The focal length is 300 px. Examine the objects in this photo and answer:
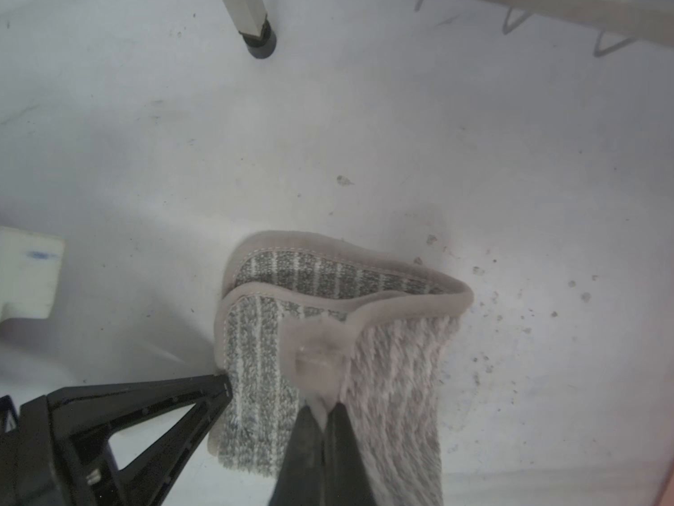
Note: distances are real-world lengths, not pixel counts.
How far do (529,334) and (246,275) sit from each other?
162 mm

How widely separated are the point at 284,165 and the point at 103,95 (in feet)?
0.354

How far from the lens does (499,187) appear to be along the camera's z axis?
0.165 metres

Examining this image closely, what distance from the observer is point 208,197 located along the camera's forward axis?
16.7cm

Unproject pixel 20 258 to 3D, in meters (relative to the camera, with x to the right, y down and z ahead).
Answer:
(-0.138, 0.002, 0.126)

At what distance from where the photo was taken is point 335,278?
6.36 inches

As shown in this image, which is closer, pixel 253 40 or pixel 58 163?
pixel 253 40

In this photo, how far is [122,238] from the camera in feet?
0.558

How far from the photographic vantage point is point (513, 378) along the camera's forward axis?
6.99 inches

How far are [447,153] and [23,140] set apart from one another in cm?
23.9

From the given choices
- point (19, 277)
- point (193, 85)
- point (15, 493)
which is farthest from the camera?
point (193, 85)

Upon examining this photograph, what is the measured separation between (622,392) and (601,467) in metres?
0.044

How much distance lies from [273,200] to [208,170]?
40 millimetres

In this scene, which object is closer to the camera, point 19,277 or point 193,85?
point 19,277

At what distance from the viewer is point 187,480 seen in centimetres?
19.0

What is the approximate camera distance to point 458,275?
0.559 feet

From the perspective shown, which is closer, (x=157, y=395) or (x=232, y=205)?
(x=157, y=395)

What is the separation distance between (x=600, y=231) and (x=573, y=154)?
41 mm

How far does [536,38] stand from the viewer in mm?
157

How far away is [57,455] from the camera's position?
0.108m

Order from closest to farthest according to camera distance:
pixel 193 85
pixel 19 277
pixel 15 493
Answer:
1. pixel 15 493
2. pixel 19 277
3. pixel 193 85

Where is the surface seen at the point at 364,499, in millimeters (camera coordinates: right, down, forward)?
(5, 46, 61)

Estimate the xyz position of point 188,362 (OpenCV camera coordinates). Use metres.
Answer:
(-0.090, 0.062, 0.179)
